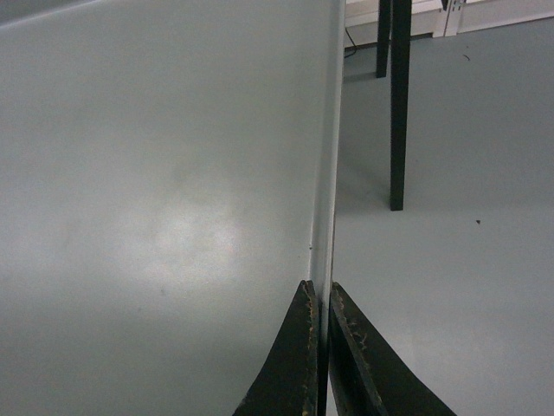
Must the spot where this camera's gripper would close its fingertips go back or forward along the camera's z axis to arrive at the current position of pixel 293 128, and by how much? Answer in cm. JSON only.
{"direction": "forward", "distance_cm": 2.6}

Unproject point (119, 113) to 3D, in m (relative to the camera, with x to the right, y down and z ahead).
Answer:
(-0.073, -0.046, 0.154)

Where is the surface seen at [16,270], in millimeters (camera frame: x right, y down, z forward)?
(-119, 25, 154)

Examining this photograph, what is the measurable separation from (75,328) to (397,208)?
990 mm

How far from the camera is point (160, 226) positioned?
0.127m

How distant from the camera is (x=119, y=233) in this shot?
0.433 feet

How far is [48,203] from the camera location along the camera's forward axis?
5.86 inches

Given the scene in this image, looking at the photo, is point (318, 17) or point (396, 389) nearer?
point (396, 389)

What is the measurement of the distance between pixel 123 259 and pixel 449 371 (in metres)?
0.899

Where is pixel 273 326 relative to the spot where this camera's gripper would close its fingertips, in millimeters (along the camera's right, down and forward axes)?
(-12, 11, 5)

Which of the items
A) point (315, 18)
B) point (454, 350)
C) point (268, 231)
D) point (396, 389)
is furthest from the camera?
point (454, 350)

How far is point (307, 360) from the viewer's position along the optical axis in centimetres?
6.9

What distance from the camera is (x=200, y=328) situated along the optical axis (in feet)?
0.362

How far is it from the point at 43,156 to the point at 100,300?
3.26 inches

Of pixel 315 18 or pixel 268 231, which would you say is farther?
pixel 315 18

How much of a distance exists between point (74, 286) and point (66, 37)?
0.144 meters

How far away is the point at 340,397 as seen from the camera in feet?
0.263

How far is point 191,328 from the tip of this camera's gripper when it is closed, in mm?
42

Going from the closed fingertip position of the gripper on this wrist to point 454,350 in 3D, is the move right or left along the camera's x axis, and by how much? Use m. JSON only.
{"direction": "right", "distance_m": 0.406}

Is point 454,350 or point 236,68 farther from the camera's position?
point 454,350

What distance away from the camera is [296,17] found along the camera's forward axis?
14.8cm

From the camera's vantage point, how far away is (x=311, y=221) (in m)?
0.123

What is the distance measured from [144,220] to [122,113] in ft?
0.183

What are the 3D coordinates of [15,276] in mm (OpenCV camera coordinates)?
(-120, 27, 154)

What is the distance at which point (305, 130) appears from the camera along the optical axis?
126 mm

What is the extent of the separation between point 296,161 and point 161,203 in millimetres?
53

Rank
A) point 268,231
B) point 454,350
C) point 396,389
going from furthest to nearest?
point 454,350
point 268,231
point 396,389
